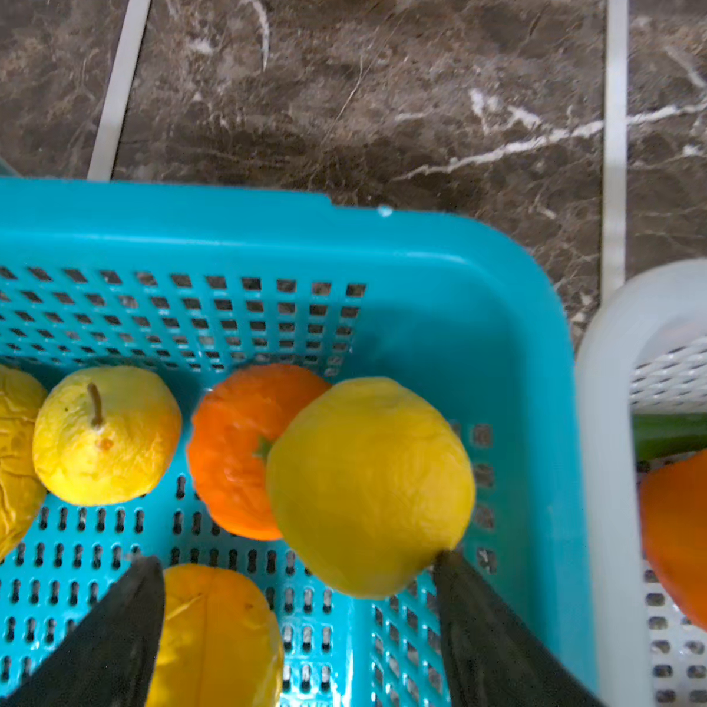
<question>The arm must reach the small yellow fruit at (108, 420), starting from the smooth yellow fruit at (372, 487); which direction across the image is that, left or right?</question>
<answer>left</answer>
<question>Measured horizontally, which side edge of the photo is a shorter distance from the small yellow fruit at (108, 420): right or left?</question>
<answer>left</answer>
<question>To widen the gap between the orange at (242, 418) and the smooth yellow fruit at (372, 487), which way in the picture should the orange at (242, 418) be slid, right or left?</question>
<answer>left</answer>
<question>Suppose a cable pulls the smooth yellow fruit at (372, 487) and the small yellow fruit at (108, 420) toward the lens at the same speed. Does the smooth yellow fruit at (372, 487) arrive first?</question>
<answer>yes</answer>
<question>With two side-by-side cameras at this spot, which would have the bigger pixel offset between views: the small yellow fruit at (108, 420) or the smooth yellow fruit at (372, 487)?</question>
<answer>the smooth yellow fruit</answer>
